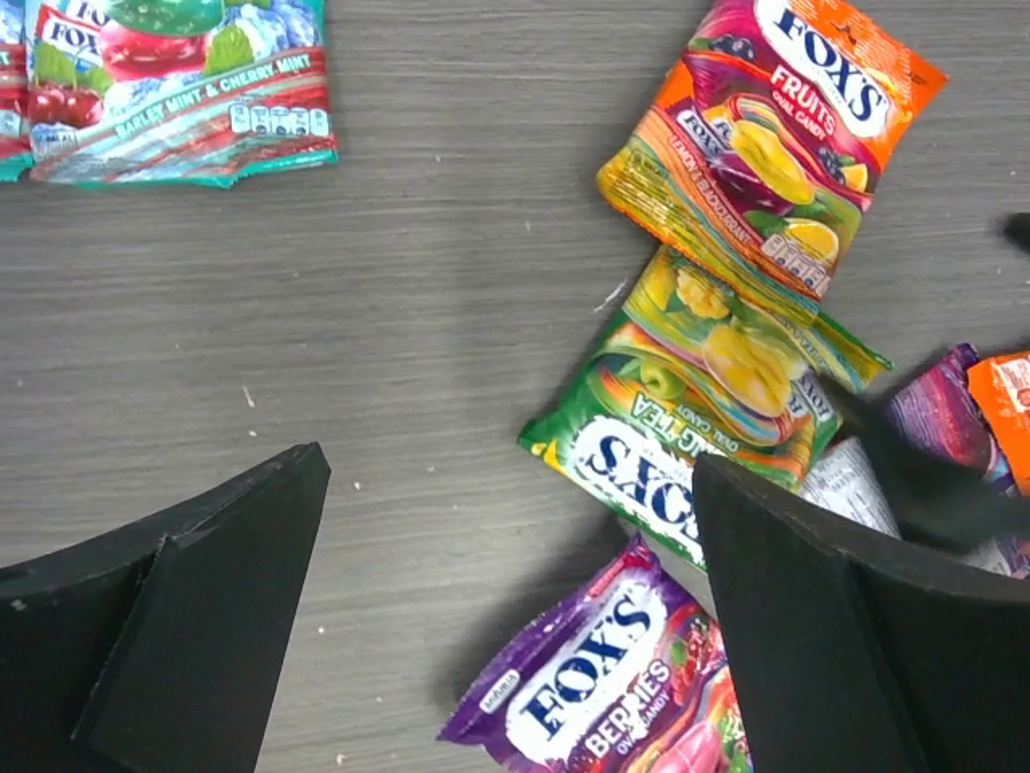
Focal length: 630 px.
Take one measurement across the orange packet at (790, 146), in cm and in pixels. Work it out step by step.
Real size: about 12.5 cm
Endpoints: (673, 66), (871, 202)
Size in the image = sqrt((871 - 673)^2 + (202 - 66)^2) = 240 px
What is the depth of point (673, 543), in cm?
30.9
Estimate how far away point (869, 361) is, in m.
0.329
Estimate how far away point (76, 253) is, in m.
0.290
